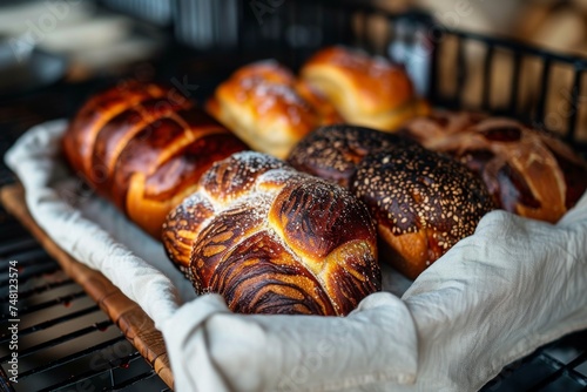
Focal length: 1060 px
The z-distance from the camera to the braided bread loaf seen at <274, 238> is 72.5 centimetres.
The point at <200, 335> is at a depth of 61.8 centimetres.
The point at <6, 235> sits 93.1 centimetres from the camera.
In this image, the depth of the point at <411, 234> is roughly 77.7 centimetres.
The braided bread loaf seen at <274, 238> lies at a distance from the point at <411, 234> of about 11.3 centimetres.
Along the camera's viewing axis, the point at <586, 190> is 83.2 centimetres out.
